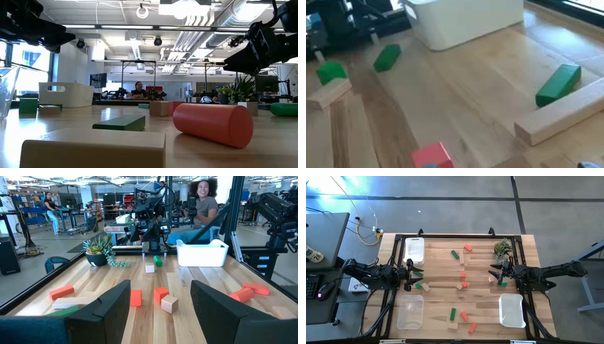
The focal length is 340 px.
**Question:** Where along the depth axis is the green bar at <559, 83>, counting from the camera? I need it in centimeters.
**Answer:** 37.5 centimetres

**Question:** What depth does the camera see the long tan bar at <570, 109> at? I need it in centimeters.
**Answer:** 33.0 centimetres

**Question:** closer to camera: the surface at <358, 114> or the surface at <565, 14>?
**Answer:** the surface at <358, 114>

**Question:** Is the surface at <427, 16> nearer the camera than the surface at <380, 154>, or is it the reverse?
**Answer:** the surface at <380, 154>

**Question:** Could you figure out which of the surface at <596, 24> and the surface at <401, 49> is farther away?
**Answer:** the surface at <401, 49>

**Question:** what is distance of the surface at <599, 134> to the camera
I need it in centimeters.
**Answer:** 30.9 centimetres

